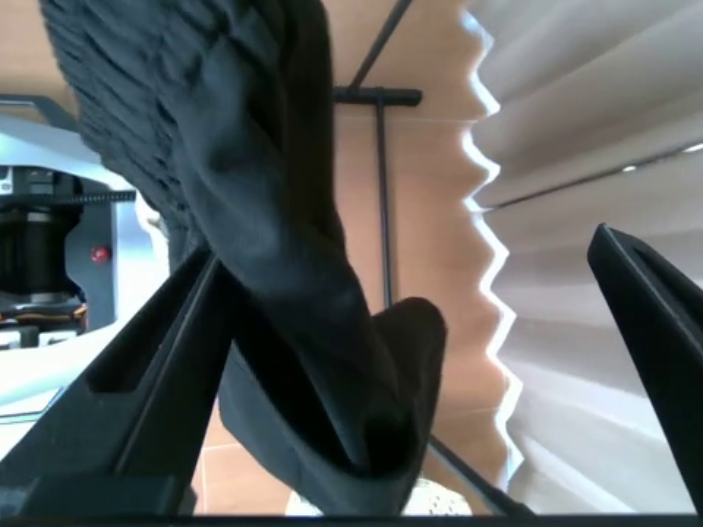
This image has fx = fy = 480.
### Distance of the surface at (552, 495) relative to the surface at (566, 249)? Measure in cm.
It comes to 61.1 centimetres.

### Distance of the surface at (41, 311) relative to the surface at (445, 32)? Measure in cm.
It comes to 113.9 centimetres.

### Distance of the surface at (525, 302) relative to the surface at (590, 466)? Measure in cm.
It comes to 39.6 centimetres.

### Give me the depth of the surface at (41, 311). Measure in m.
I'd estimate 0.934 metres.

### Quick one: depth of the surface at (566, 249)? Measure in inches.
Depth: 38.5 inches.

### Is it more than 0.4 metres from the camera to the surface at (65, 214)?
yes

